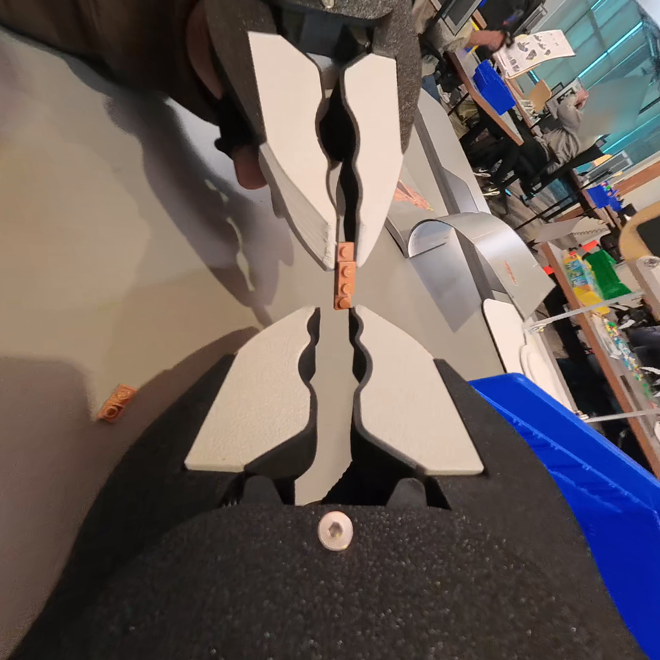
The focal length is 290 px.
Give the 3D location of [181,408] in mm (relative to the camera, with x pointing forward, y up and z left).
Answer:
(77, -20, 39)

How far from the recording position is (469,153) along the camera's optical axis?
371.6 cm

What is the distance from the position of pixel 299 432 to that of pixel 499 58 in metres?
3.17

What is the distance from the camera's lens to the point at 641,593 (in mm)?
250

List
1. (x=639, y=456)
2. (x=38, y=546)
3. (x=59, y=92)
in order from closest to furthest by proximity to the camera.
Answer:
(x=38, y=546), (x=59, y=92), (x=639, y=456)

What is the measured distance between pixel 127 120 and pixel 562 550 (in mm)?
293

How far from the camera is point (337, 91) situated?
127 mm

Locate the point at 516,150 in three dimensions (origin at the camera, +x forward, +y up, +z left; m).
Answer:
(3.084, 1.931, -2.014)

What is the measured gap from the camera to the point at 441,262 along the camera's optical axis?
38.5 cm

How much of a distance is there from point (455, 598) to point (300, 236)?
0.12 metres

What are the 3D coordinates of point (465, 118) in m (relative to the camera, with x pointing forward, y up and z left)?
(4.313, 3.181, -2.037)

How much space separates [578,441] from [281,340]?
221 mm

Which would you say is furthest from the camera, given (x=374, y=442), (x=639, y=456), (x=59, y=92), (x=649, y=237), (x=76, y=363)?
(x=639, y=456)

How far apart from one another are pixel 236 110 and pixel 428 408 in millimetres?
147

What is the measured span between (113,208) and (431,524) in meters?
0.21

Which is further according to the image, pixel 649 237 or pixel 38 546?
pixel 649 237

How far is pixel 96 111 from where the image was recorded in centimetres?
18.8

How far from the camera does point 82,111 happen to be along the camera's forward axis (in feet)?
0.60

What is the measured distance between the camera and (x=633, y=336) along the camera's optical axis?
167.9cm

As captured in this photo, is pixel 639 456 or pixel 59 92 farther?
pixel 639 456

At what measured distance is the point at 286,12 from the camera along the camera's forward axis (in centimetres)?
11.5

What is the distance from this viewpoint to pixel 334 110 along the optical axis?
13.3cm

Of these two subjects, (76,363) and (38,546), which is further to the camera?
(76,363)
